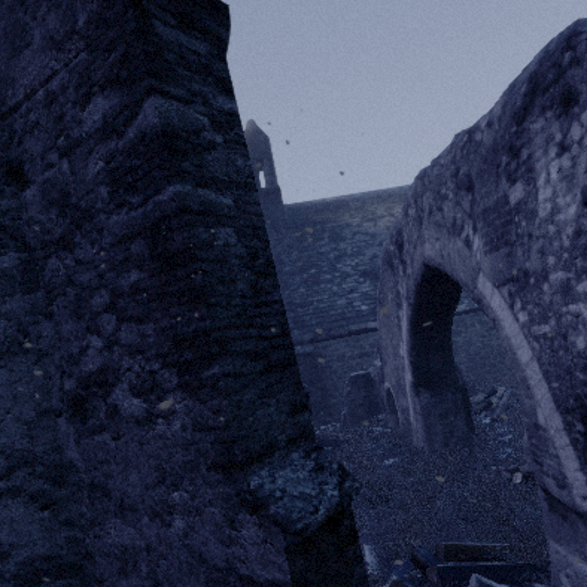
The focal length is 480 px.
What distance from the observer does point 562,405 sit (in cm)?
363

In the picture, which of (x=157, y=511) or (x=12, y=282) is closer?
(x=157, y=511)

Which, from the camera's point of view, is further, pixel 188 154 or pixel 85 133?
pixel 85 133

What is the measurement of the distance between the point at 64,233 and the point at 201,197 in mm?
1027

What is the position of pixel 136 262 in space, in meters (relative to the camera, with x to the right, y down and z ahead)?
(-0.83, -0.15, 2.57)

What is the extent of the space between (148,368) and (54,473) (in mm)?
1169

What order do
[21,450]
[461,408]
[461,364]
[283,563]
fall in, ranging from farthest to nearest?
1. [461,364]
2. [461,408]
3. [21,450]
4. [283,563]

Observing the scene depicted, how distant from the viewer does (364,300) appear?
1689 centimetres

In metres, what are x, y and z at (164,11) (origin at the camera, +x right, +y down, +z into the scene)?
(-0.65, -1.41, 2.58)

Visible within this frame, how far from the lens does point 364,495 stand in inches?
307

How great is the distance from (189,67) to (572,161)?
2.48 metres

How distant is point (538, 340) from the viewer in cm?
386

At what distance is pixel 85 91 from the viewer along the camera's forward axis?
271 cm

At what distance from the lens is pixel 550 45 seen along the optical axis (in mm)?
3401

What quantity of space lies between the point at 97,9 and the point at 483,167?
3.35 metres

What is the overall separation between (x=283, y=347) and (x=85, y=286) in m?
1.23

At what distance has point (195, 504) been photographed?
2.37m

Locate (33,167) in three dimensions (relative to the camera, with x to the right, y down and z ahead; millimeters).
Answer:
(-1609, -758, 3085)

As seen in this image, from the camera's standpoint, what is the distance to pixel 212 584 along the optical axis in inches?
91.7

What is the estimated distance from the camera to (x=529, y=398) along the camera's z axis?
415 centimetres

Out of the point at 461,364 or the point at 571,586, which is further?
the point at 461,364

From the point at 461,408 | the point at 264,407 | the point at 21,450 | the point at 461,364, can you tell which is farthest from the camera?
the point at 461,364

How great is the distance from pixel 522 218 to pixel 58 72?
341 centimetres
